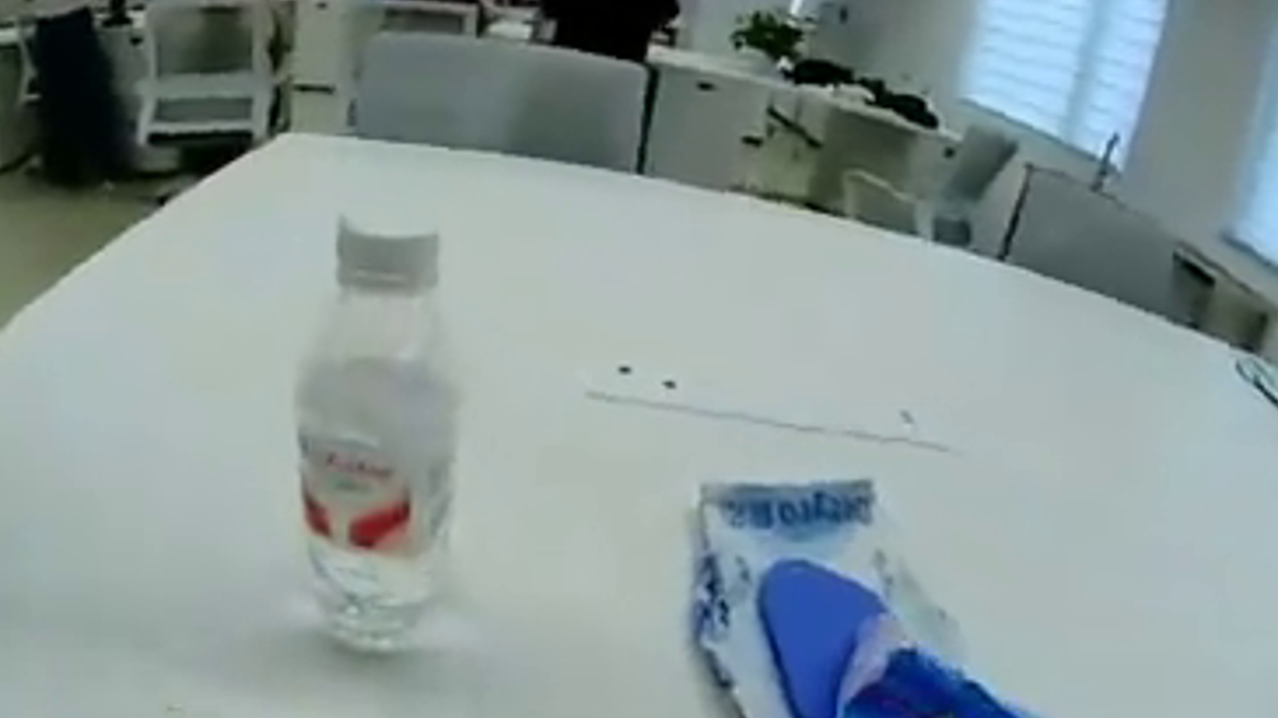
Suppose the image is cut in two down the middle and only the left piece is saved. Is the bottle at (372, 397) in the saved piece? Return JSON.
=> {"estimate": "yes"}
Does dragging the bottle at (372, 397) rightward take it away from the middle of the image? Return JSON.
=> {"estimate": "no"}
